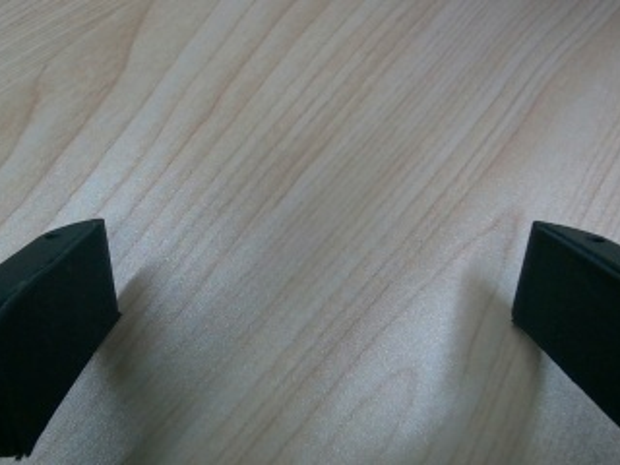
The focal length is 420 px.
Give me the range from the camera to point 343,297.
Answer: 99 millimeters
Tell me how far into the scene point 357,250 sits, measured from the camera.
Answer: 104 millimeters
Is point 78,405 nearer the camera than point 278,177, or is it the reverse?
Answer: point 78,405
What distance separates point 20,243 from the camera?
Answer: 99 millimeters
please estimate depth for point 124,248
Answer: 101 millimeters
